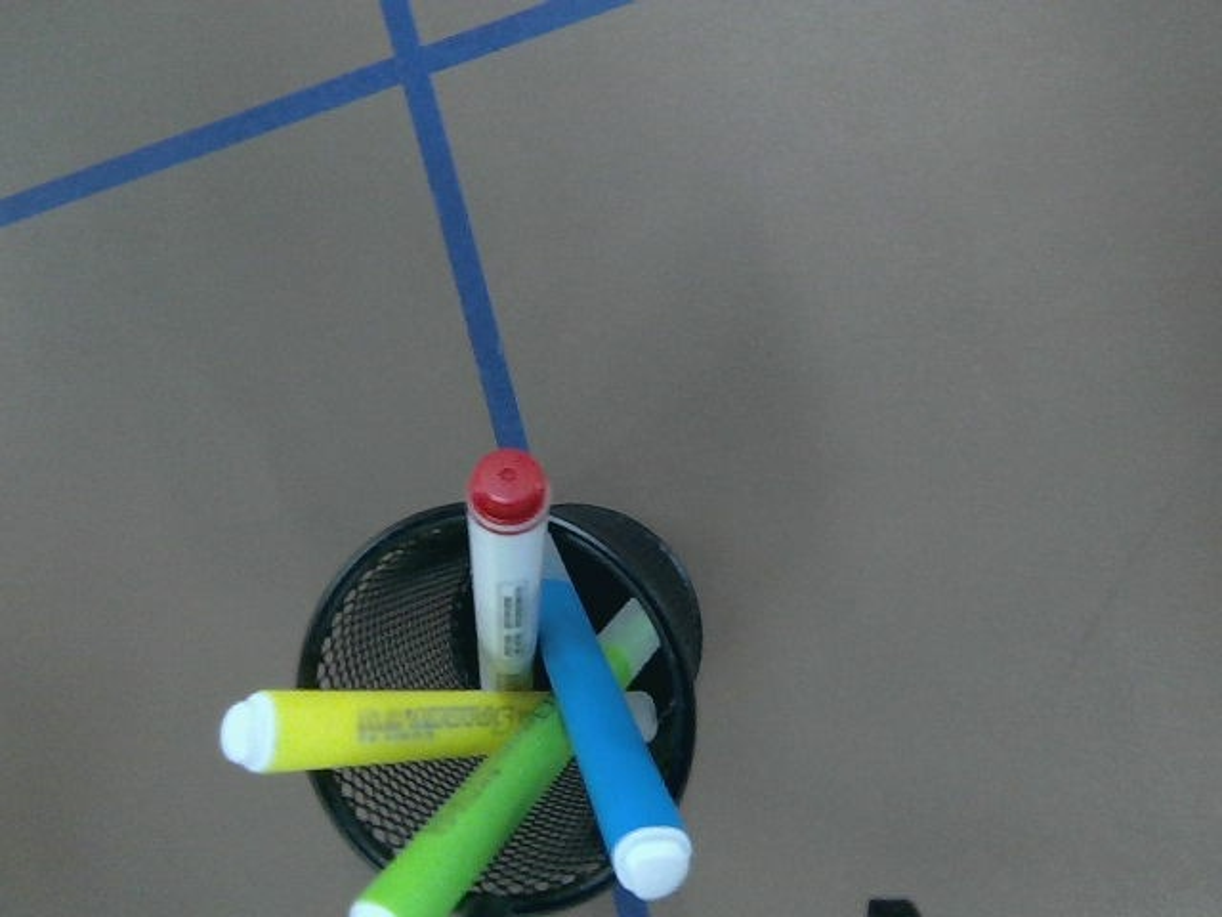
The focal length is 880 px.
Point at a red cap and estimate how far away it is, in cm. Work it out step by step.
Position in the image: (506, 488)
Edge pixels: (468, 489), (548, 489)
Size in the image = 548 - 468 = 80 px
Real size ≈ 1.5 cm
Distance from the camera = focal length * real size / size in the image = 880 * 1.5 / 80 = 16.5 cm
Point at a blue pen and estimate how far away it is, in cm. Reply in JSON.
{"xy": [642, 830], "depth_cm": 16.3}
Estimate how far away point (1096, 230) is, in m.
0.264
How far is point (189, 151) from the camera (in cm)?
31.2
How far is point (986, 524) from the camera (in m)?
0.267
